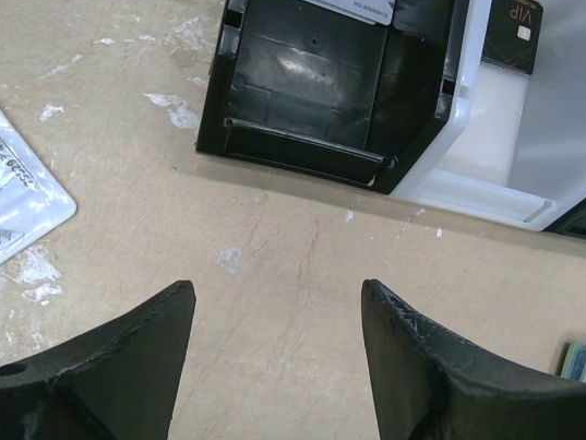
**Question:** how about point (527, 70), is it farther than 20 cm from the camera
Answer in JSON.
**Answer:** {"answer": true}

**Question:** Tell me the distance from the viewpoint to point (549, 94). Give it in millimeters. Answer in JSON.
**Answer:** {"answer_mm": 299}

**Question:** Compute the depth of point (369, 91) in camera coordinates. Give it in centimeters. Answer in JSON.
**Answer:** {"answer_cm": 28.6}

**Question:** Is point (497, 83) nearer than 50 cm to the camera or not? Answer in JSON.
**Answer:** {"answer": true}

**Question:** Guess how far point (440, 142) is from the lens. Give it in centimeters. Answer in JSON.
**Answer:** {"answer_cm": 22.8}

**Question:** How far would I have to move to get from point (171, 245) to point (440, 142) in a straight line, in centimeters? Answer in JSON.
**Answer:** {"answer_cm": 16.8}

